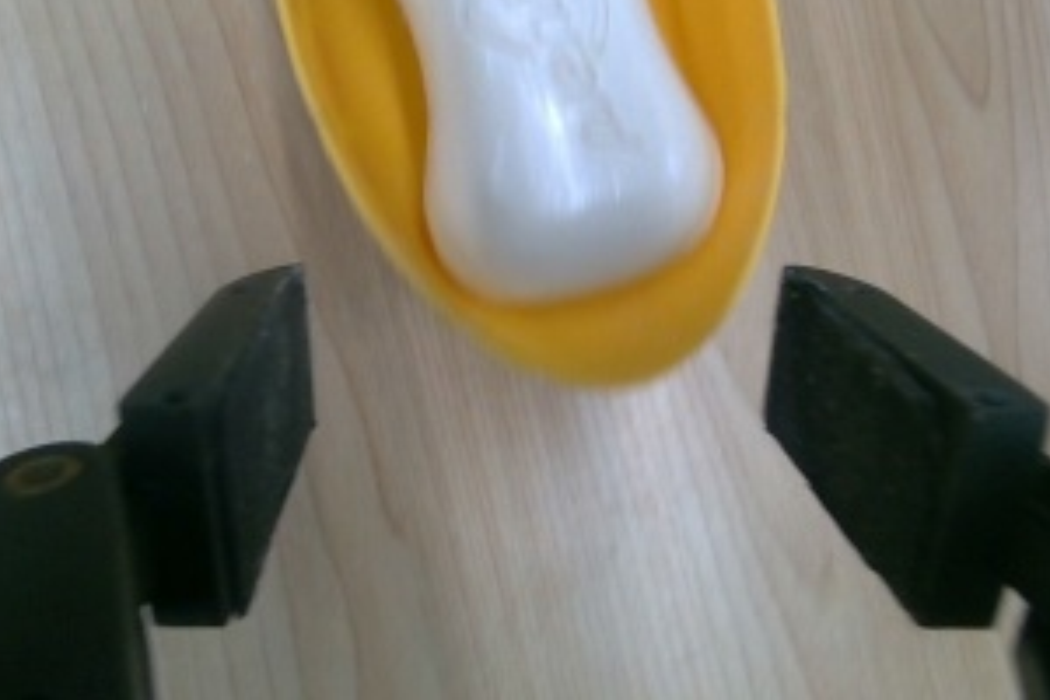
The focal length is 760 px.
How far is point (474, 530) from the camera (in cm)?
17.5
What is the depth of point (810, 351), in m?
0.09
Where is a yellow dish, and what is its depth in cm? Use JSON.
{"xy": [603, 341], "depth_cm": 12.8}
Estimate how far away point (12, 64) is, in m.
0.17
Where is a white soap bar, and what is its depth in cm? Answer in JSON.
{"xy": [572, 152], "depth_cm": 12.5}
